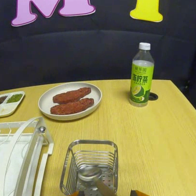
The image puts the basket at (108, 180) at a depth of 9 inches.
The 3D distance between the basket at (108, 180) and pixel (14, 74) comes to 26 inches.
Along the camera's viewing axis, pixel (188, 95) is 34 inches out.
Looking through the camera, the table at (171, 154) is about 11 inches away.
The distance separating the table at (171, 154) and pixel (188, 95) is roughly 28 inches.
